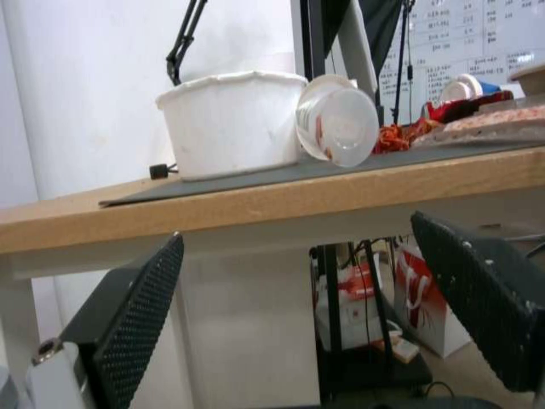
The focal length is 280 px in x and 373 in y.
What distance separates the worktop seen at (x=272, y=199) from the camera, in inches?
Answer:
It's roughly 8.9 inches from the lens.
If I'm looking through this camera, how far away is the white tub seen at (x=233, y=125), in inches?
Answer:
It's roughly 13.0 inches from the lens.
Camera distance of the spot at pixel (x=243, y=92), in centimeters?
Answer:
Its depth is about 32.3 centimeters.
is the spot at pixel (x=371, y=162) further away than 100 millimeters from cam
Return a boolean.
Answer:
True
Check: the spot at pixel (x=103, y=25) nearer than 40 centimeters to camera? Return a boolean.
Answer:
False
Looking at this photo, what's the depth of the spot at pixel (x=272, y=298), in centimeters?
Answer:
Approximately 92.9 centimeters.
